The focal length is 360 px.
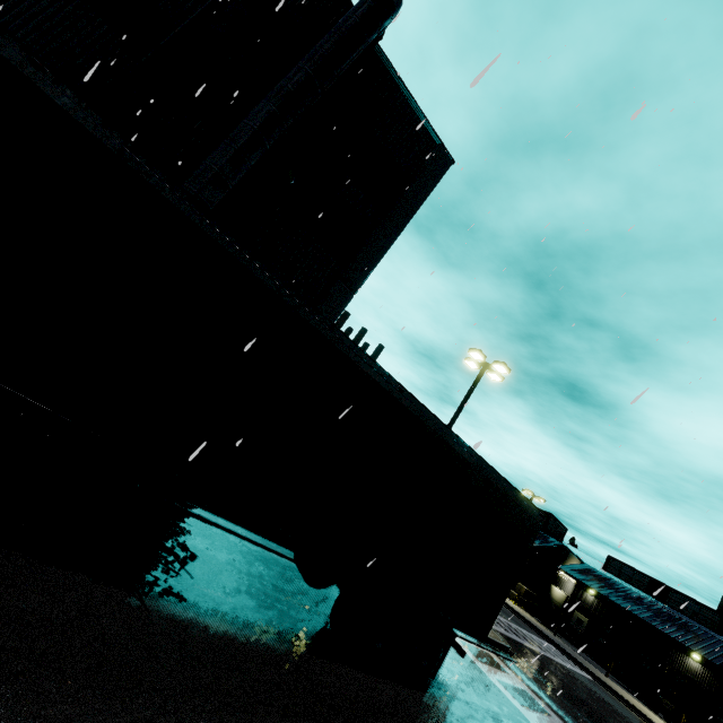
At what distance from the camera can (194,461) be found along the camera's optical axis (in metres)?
4.45

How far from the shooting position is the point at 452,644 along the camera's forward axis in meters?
7.48

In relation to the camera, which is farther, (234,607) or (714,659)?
(714,659)

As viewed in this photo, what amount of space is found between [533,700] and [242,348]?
43.1 ft

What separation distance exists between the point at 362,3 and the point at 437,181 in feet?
20.3

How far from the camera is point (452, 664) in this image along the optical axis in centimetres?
879

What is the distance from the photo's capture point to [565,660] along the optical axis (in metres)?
22.6

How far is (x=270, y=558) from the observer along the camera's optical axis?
25.0ft

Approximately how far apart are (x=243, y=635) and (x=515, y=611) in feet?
103

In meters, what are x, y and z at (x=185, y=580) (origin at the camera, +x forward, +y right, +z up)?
(5.04, -2.45, -3.04)

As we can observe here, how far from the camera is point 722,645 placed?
32.2 m

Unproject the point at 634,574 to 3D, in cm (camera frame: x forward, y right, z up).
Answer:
(4244, 3203, -2500)

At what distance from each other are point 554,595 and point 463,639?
39.5 m

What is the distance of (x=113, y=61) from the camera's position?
8914mm

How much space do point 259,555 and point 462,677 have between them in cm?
572

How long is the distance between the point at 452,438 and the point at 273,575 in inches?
171

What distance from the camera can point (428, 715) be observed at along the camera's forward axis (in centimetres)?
589

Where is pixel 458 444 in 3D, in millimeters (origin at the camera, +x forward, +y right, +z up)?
(6480, 1732, -1488)

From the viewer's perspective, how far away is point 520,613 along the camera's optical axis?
27.9 m
